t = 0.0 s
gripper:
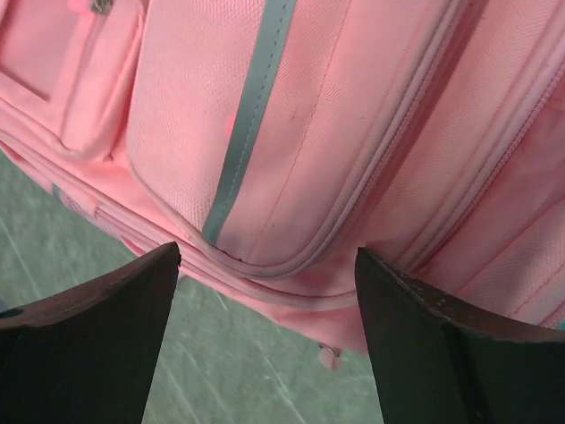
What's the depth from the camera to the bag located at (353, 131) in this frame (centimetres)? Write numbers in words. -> Twelve centimetres
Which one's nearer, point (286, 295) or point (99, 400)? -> Point (99, 400)
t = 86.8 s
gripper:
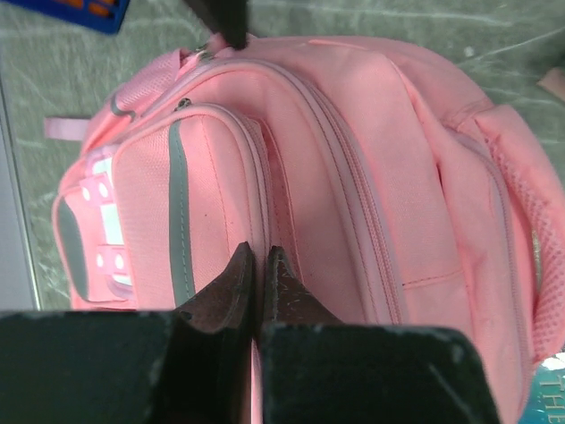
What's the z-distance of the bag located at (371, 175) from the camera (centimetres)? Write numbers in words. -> Sixteen centimetres
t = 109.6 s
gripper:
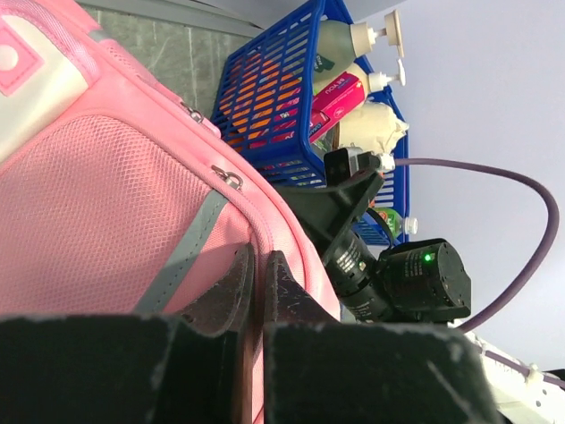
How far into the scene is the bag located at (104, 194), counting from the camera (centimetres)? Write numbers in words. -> Sixteen centimetres
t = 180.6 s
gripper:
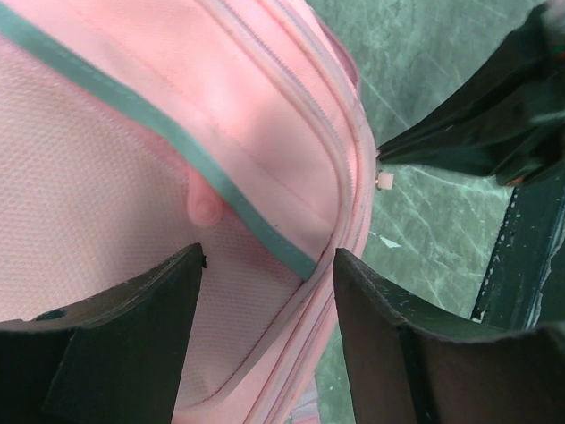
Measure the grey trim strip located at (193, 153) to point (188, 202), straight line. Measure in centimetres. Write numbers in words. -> Two centimetres
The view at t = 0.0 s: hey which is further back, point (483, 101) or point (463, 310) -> Point (483, 101)
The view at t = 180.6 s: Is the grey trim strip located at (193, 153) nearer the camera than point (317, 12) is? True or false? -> True
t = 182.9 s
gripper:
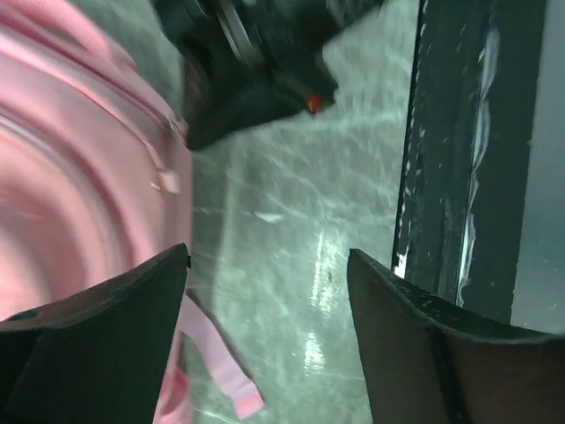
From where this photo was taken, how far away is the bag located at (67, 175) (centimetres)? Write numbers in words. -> Sixteen centimetres
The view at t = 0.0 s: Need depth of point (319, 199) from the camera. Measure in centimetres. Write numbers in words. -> Thirteen centimetres
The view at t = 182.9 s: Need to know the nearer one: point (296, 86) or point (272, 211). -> Point (296, 86)
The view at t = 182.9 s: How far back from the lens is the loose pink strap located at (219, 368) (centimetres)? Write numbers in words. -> Thirty-one centimetres
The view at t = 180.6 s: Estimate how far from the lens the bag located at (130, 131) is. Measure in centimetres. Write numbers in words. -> Thirteen centimetres
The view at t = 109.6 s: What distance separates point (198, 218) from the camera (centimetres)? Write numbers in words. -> Sixteen centimetres
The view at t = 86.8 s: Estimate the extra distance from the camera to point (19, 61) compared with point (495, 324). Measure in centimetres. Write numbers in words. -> Thirty-one centimetres
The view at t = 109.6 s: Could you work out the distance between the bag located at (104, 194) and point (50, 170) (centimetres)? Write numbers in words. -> Three centimetres
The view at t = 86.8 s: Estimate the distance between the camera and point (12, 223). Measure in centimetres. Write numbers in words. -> Fifty-one centimetres
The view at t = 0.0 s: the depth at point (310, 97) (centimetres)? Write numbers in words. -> Twelve centimetres
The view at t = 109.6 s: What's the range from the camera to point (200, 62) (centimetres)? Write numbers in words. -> Fifty-five centimetres
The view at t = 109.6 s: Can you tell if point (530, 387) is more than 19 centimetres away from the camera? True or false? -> True
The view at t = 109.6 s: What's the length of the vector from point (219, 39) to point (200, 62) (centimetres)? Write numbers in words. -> Seven centimetres
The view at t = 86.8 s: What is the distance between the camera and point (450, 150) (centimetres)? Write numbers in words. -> Seventeen centimetres
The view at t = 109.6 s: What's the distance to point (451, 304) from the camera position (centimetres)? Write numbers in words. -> Twenty-nine centimetres
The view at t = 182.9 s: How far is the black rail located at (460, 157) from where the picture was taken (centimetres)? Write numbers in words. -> Thirty-two centimetres
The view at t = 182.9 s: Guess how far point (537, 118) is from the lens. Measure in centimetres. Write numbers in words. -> Thirty-two centimetres
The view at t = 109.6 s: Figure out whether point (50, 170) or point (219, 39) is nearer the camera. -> Point (50, 170)
